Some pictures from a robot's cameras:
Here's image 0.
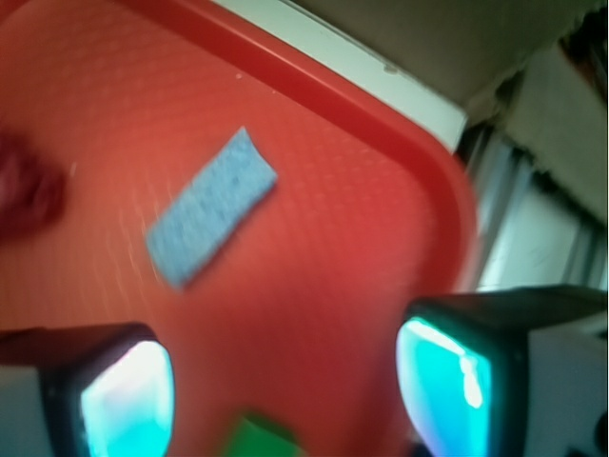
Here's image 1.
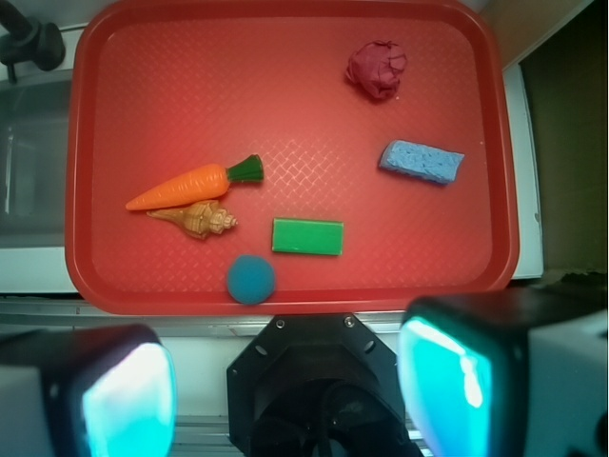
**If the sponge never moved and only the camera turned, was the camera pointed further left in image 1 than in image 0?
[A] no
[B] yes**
[B]

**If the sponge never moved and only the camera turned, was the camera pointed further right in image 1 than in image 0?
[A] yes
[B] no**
[B]

